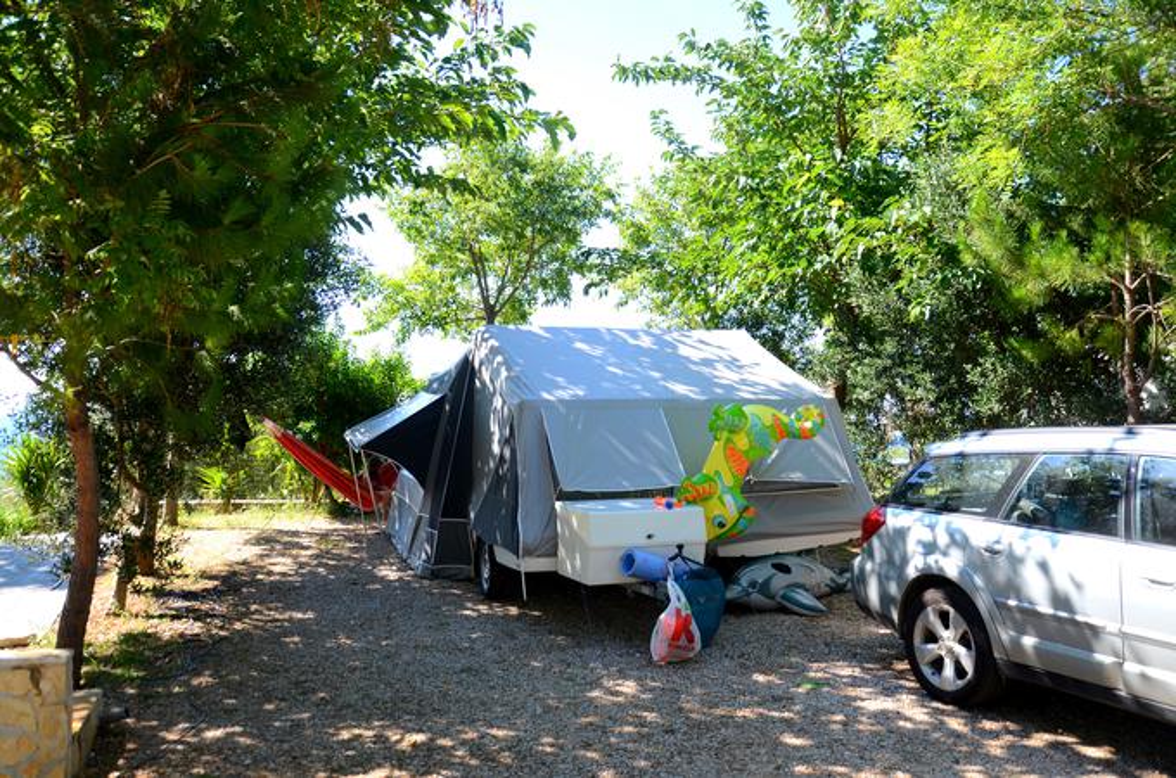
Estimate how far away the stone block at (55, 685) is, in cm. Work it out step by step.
Opposite edges: (53, 662), (53, 704)
Real size ≈ 17.7 cm
Size in pixels = 704 − 662 = 42 px
Focal length ≈ 860 px
Depth = focal length × real size ÷ size in pixels = 860 × 17.7 ÷ 42 = 362.4 cm
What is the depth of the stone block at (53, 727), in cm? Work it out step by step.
Opposite edges: (53, 705), (53, 751)
Real size ≈ 19.5 cm
Size in pixels = 751 − 705 = 46 px
Depth = focal length × real size ÷ size in pixels = 860 × 19.5 ÷ 46 = 364.6 cm
